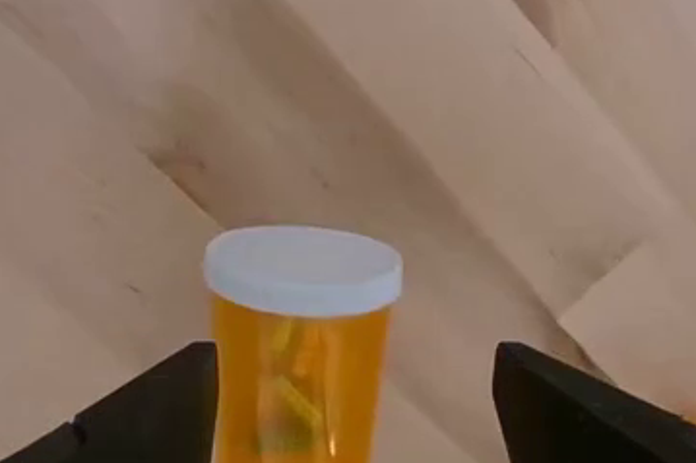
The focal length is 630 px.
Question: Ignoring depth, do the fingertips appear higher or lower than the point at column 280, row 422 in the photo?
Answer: higher

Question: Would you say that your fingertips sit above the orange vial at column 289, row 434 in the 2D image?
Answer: yes

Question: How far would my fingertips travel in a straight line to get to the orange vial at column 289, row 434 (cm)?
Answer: around 3.7 centimeters

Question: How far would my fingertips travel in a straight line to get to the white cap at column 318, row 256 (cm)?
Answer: around 4.0 centimeters

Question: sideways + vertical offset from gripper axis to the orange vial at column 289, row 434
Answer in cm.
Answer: left 1.4 centimeters, then down 2.9 centimeters

